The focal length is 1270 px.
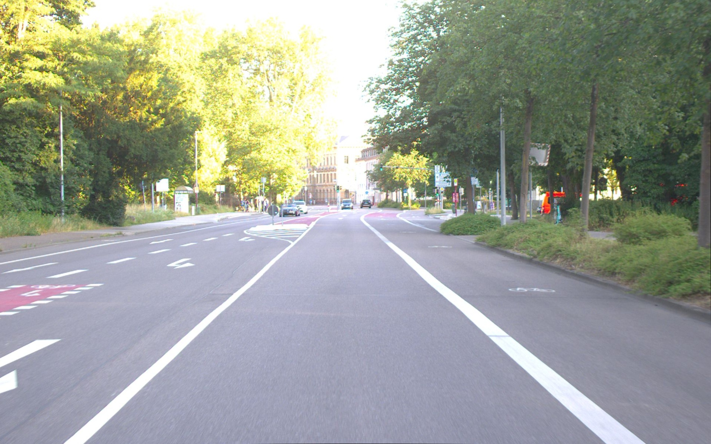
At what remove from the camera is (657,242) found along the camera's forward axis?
79.1 ft

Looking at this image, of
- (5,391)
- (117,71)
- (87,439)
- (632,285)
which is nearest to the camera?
(87,439)

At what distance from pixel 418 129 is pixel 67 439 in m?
51.5

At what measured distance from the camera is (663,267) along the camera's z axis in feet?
68.0

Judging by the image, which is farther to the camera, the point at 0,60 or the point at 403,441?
the point at 0,60

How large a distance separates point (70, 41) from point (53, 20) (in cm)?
134

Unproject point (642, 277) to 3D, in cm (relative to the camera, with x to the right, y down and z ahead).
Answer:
(498, 102, 2185)

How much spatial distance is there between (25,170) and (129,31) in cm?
863

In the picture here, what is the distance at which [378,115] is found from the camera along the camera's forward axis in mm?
60768

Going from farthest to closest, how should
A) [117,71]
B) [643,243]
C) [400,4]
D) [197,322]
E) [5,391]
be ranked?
[117,71]
[400,4]
[643,243]
[197,322]
[5,391]

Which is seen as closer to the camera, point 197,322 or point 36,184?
point 197,322

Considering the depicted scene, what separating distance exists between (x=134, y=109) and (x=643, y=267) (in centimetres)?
5367

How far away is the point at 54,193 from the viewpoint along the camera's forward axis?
65398 millimetres

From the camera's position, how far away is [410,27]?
59.7m

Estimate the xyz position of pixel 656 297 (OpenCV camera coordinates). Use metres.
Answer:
(4.75, 1.24, 19.90)

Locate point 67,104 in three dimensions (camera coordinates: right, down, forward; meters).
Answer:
(-15.24, -6.03, 67.83)

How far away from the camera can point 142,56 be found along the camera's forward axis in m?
73.8

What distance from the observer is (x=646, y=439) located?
8.10 m

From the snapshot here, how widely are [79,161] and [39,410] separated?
193 ft

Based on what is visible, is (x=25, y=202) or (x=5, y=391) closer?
(x=5, y=391)

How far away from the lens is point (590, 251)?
28125 mm

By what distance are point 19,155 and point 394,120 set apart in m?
19.3

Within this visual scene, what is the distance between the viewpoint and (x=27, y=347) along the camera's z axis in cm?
1276
